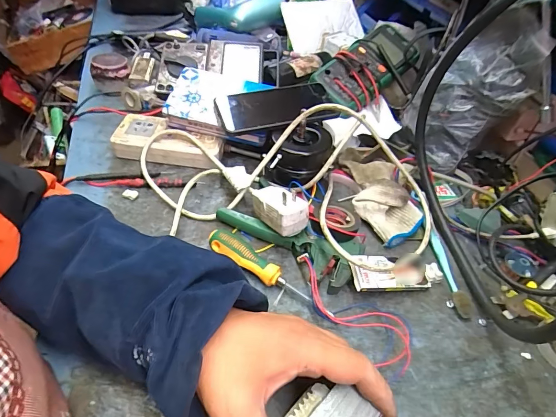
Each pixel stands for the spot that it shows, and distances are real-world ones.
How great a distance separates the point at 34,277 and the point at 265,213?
0.708ft

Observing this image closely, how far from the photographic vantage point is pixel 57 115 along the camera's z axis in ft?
2.30

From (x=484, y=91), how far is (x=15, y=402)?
0.53 m

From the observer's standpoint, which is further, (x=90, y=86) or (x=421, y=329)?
(x=90, y=86)

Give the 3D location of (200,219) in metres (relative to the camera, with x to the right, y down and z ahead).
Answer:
(-0.094, 0.013, 0.437)

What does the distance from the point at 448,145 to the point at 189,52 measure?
427mm

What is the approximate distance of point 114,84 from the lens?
0.60 meters

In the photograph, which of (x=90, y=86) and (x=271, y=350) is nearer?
(x=271, y=350)

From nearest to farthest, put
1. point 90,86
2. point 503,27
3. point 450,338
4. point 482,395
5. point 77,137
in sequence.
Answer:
point 482,395 < point 450,338 < point 503,27 < point 77,137 < point 90,86

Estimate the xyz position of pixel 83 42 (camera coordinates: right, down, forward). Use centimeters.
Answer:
(-40.3, -34.4, 74.4)

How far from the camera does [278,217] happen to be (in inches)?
14.88

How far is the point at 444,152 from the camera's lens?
49.6 centimetres

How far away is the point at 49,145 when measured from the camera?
0.66 metres

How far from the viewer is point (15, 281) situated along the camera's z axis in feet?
0.92

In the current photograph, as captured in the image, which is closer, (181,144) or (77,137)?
(181,144)

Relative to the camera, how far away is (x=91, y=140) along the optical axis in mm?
531

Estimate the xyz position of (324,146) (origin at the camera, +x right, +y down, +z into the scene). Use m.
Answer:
(0.059, -0.079, 0.453)

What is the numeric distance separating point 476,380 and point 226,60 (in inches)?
20.98

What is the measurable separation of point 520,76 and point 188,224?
1.426 ft

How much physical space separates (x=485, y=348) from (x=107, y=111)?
0.58m

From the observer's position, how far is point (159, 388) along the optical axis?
0.770 ft

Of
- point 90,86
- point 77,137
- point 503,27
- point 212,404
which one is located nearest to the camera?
point 212,404

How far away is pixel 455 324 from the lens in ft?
1.20
